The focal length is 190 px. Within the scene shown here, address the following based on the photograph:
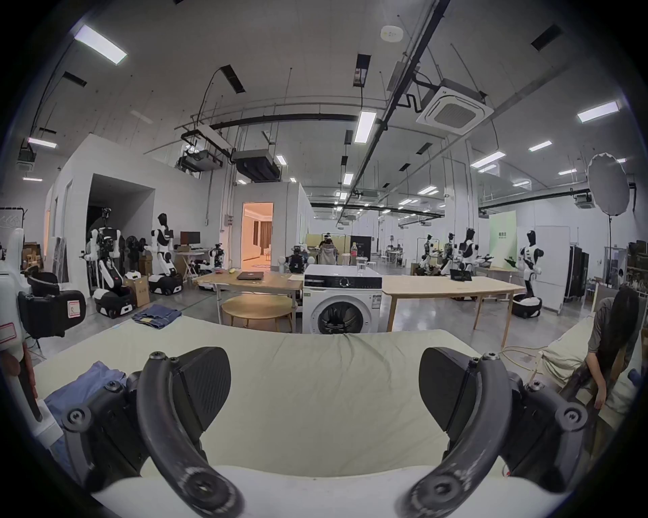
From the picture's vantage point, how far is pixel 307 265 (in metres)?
2.88

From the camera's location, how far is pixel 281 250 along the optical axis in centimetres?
639.0

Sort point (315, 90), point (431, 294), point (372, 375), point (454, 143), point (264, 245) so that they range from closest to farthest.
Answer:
point (372, 375)
point (431, 294)
point (315, 90)
point (454, 143)
point (264, 245)

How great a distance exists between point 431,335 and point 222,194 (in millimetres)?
6525

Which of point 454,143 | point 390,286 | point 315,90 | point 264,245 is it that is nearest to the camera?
point 390,286

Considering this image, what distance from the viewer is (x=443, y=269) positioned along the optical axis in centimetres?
465.9

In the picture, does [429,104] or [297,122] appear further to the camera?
[297,122]

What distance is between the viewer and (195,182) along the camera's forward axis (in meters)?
4.96

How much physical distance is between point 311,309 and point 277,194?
5.70 m

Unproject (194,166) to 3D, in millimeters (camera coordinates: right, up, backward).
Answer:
(-4060, 2896, -4660)

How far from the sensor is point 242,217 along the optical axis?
6.25 m

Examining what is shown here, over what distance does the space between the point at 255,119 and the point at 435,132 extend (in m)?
5.83

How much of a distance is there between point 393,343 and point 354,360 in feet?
0.88

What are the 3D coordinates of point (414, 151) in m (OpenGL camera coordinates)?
(3.799, 4.499, -6.627)

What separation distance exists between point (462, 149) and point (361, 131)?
15.441 feet

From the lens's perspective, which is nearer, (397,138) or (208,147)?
(208,147)

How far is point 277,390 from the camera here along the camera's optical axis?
54.6 centimetres

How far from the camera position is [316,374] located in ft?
2.16

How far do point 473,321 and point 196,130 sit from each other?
674.6 cm

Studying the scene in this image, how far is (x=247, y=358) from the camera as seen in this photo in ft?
2.36

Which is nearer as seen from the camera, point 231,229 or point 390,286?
point 390,286

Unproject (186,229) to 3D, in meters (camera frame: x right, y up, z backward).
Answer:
(-4.136, 0.906, -4.778)

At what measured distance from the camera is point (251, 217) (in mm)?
6859
